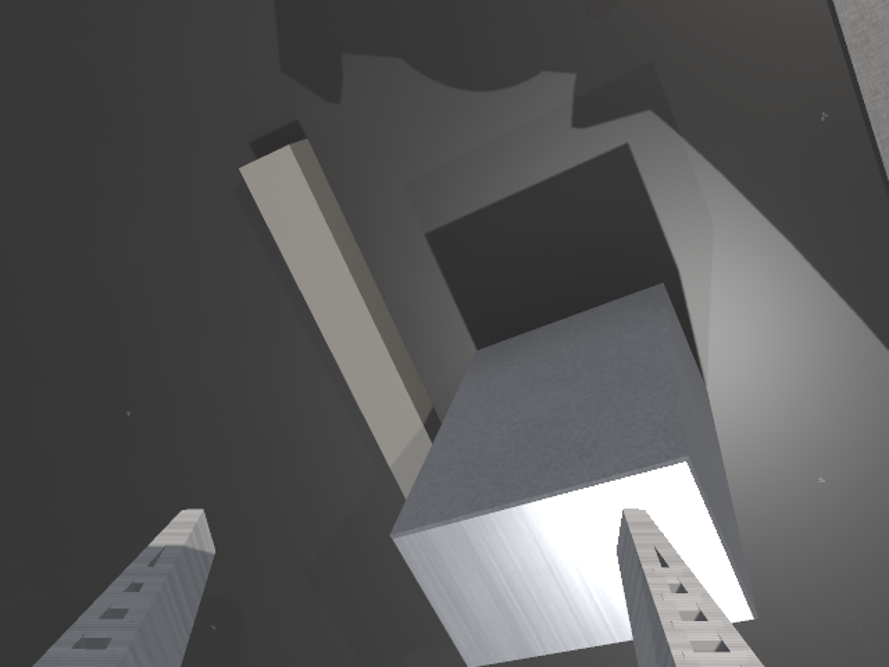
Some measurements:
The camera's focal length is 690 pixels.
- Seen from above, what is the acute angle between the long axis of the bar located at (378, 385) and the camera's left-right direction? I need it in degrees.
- ~66°.
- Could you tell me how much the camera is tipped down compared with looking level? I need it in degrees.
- ~63°.
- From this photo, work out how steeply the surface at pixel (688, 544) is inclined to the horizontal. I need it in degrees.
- ~0°.
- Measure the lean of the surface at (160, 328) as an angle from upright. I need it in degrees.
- ~90°.
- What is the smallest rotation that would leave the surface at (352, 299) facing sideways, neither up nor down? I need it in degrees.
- ~90°.
